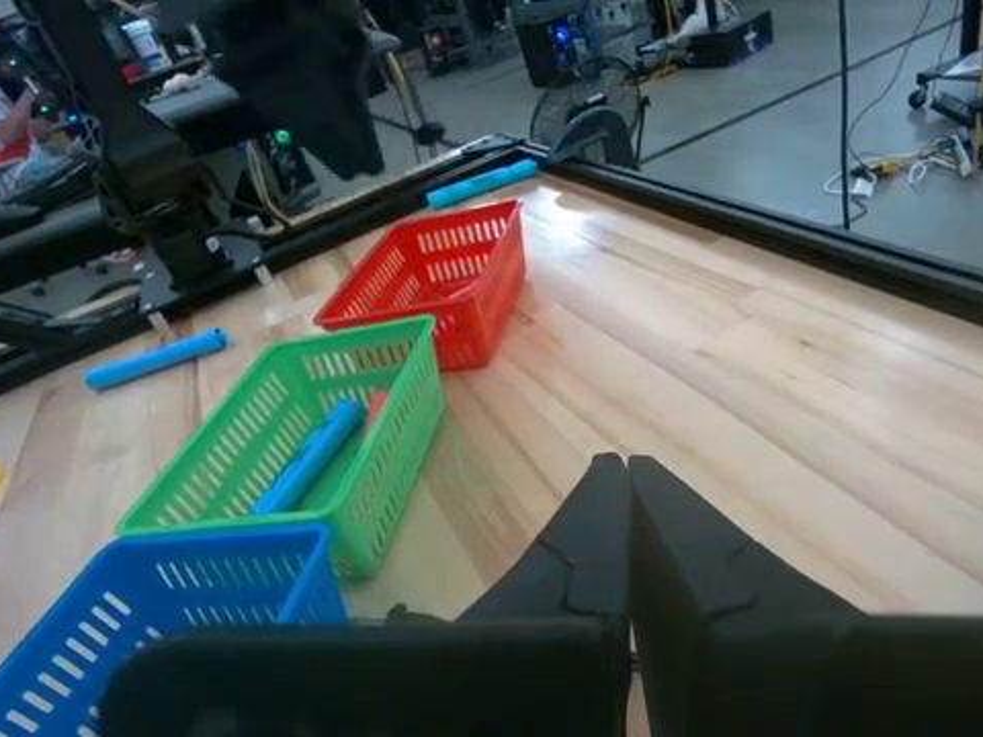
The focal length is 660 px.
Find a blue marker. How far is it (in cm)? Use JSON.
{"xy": [119, 371], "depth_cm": 55.6}
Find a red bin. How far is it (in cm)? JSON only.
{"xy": [441, 269], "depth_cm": 53.6}
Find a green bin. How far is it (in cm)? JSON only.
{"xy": [318, 369], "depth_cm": 40.8}
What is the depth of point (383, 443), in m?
0.317
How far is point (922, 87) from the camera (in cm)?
289.9
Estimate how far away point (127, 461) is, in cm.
45.3
